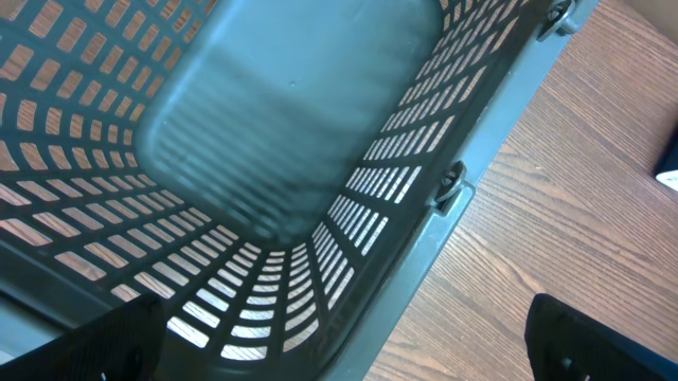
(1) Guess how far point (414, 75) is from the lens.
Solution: Roughly 41.5 centimetres from the viewpoint.
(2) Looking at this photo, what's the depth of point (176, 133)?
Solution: About 39.9 centimetres from the camera.
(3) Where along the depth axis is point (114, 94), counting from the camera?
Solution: Roughly 32.5 centimetres.
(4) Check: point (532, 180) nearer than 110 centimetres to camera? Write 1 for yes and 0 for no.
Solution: 1
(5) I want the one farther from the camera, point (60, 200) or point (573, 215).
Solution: Point (573, 215) is the more distant one.
